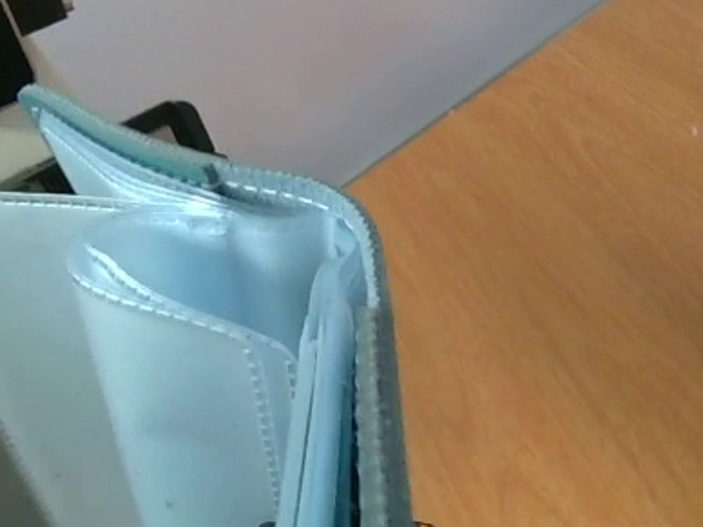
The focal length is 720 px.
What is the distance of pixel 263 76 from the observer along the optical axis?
0.707m

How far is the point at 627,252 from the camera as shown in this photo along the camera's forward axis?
19.33 inches

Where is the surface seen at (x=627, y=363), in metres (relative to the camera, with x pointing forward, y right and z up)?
(0.440, 0.170, -0.062)

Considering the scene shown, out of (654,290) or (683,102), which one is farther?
(683,102)

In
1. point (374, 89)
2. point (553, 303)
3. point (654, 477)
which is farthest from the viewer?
point (374, 89)

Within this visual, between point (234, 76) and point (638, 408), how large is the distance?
0.479 metres

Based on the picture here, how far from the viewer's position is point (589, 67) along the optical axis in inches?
24.91

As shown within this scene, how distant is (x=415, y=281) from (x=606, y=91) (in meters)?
0.226

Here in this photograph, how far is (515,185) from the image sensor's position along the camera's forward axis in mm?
588

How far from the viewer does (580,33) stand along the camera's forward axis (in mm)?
672

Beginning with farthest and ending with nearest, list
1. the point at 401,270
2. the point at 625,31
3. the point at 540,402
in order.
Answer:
1. the point at 625,31
2. the point at 401,270
3. the point at 540,402

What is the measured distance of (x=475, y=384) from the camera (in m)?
0.485

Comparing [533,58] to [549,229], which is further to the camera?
[533,58]

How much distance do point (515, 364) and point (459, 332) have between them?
0.182ft

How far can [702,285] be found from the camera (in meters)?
0.447

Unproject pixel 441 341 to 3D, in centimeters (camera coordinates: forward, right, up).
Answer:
(52.5, 6.6, -5.8)

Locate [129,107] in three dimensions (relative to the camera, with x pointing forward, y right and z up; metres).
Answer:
(0.684, -0.212, 0.148)

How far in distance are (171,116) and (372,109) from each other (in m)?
0.474

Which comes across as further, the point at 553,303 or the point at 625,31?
the point at 625,31

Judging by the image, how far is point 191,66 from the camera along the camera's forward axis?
0.679 metres

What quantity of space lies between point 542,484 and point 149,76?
50.0 cm

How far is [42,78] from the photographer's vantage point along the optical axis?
0.190 meters

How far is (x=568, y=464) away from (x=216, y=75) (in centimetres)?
48.1
